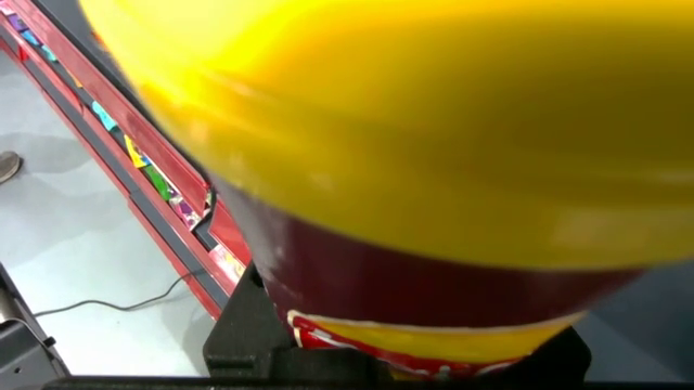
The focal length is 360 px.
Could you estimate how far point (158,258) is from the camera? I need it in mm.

Approximately 1242 mm.

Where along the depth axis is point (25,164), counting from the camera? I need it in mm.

Approximately 1448 mm.

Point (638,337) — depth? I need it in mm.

Approximately 270 mm.

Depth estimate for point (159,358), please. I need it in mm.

Approximately 1080 mm.

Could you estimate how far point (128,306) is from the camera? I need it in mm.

Approximately 1161 mm.

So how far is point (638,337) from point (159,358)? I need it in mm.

Approximately 1192 mm.

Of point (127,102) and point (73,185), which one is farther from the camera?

Point (73,185).

